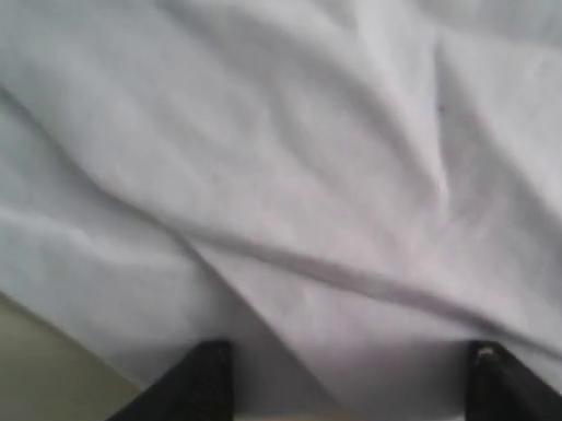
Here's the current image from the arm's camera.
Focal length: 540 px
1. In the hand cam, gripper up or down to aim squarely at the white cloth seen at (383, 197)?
Up.
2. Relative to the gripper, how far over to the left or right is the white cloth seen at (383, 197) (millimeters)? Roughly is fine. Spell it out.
Right by six millimetres.
